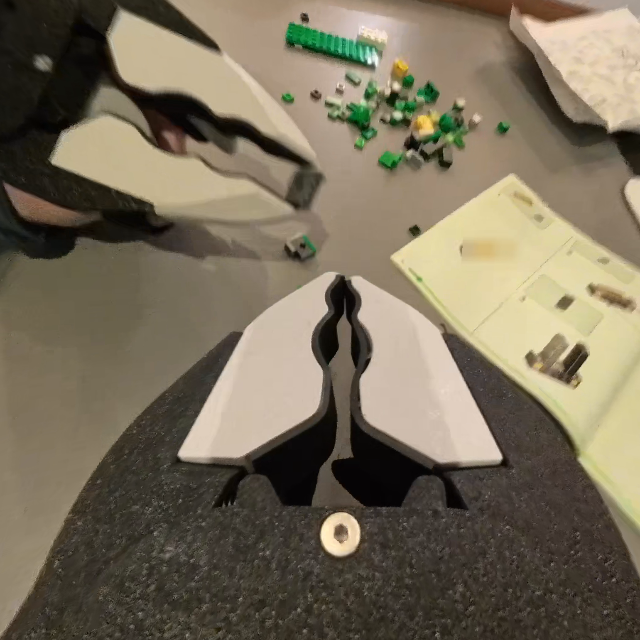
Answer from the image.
Distance from point x=324, y=86 to the instruction booklet at x=550, y=336 in meters? Answer: 0.304
Distance from point x=613, y=172 to point x=574, y=7 in meters? Answer: 0.280
Distance from point x=280, y=596 to point x=19, y=45 in meters? Answer: 0.192
Distance from point x=380, y=180 to point x=16, y=242 in meters? Answer: 0.252
How far into the scene is the instruction booklet at x=550, y=336, counting from the camera in meters? Answer: 0.238
Is point x=16, y=242 further away from the camera than point x=19, y=45? Reply YES or NO. Answer: YES
